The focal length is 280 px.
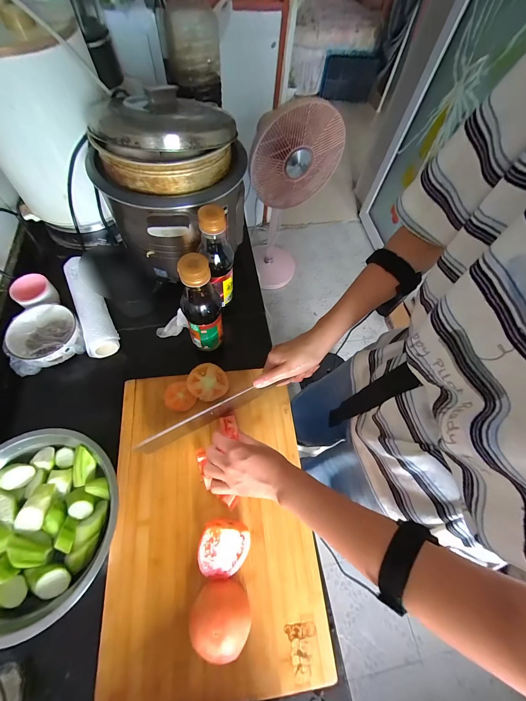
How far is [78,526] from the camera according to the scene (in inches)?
14.95

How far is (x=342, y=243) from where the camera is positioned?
215.8cm

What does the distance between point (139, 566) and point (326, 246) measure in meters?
2.161

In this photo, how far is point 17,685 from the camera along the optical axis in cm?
33.8

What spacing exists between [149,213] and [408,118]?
1826 mm

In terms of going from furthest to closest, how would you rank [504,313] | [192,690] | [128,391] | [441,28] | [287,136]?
1. [441,28]
2. [287,136]
3. [128,391]
4. [192,690]
5. [504,313]

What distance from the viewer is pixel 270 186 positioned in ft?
3.864

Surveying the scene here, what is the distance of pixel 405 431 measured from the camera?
34.5 cm

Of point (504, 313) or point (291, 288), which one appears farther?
point (291, 288)

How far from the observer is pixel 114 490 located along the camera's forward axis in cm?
39.6

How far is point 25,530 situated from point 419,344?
55.4cm

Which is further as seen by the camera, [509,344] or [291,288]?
[291,288]

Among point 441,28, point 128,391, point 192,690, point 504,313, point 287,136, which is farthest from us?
point 441,28

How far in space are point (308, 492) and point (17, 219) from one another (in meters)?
0.811

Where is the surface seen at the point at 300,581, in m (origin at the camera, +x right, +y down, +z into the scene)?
(0.052, 0.332, 0.413)

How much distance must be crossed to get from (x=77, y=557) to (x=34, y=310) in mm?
433

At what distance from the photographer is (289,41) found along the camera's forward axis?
4.264ft

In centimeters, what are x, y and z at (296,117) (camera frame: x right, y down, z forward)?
(11.2, -81.5, 94.2)

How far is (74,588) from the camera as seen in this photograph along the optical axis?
34.1 centimetres

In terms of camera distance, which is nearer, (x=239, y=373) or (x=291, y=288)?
(x=239, y=373)

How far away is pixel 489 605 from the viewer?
209 millimetres

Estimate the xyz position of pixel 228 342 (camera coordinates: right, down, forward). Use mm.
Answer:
(-84, -22, 652)

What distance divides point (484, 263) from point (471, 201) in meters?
0.080
